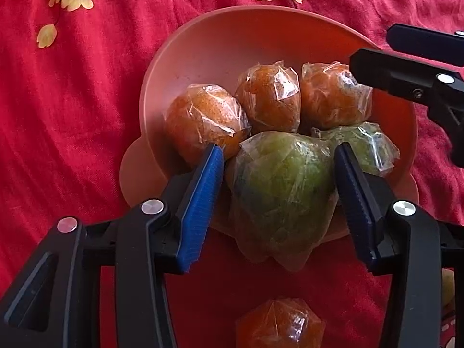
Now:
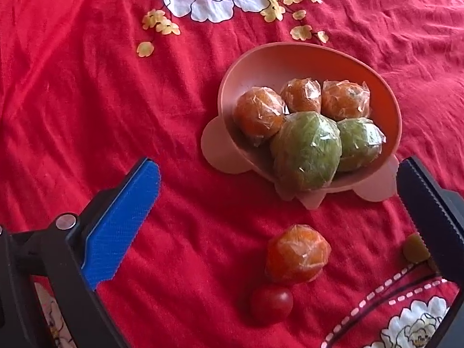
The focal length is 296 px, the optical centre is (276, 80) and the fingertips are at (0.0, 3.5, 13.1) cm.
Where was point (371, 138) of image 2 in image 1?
[381, 159]
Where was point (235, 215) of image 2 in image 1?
[183, 287]
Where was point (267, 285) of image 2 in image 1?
out of view
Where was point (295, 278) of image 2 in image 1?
out of view
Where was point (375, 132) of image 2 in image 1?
[386, 147]
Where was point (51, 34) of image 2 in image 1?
out of view
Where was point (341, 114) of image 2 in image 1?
[333, 118]
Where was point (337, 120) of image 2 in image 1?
[327, 130]
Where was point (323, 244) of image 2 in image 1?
[314, 326]
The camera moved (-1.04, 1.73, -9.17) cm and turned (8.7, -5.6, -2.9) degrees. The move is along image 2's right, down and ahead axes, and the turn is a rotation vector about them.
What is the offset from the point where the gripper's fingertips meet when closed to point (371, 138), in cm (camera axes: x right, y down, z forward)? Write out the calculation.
Match in image 1: (381, 159)
Lens distortion: noticeable, but triangulation still works here
Corrected for the turn = (381, 159) rotated by (-8.7, 5.6, 2.9) degrees = (416, 221)
Parallax in y = 221 - 138 = 83 px
Pixels from centre = 221 - 80 = 141 px
Depth = (focal length · move down - pixels from centre · move ahead) / parallax = (296 · 1.73 - 141 · (-9.17)) / 83 = (512.08 - (-1292.97)) / 83 = 1805.05 / 83 = 21.7 cm
Right of the camera ≈ 7.3 cm
Down from the camera ≈ 4.4 cm
From the fingertips = (right, down, depth) - fingertips = (7.3, 4.4, 21.7) - (0.0, 3.5, 13.1) = (7.3, 0.9, 8.6) cm
Is that point where the fingertips would close? no
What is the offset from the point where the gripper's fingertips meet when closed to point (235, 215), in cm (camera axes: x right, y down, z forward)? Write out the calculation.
Match in image 1: (183, 287)
Lens distortion: too large to triangulate
Depth ≈ 19.0 cm
Right of the camera ≈ -2.8 cm
Down from the camera ≈ 9.4 cm
From the fingertips = (right, down, depth) - fingertips = (-2.8, 9.4, 19.0) - (0.0, 3.5, 13.1) = (-2.8, 5.9, 5.9) cm
Is that point where the fingertips would close? no
